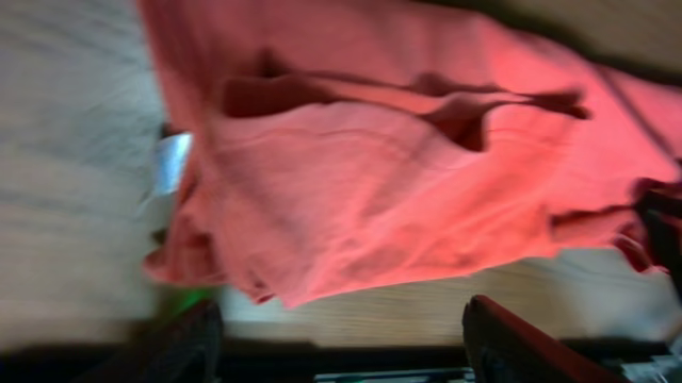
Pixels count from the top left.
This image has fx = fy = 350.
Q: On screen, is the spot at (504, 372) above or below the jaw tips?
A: below
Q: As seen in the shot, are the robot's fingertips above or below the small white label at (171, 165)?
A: below
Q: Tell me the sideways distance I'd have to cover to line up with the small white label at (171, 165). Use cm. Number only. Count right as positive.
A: -8.0
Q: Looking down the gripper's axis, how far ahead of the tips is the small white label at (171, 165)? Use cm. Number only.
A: 8.1
